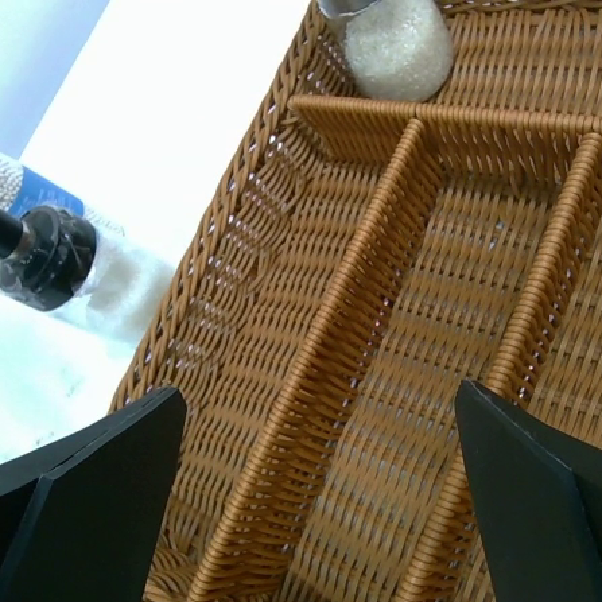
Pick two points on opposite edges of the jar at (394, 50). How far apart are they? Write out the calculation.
Actual size ≈ 6.5 cm
Edges: (344, 50), (453, 50)
Size in pixels = 453 - 344 = 109 px
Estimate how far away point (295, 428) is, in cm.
25.0
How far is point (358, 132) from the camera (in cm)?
29.6
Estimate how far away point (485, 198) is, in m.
0.28
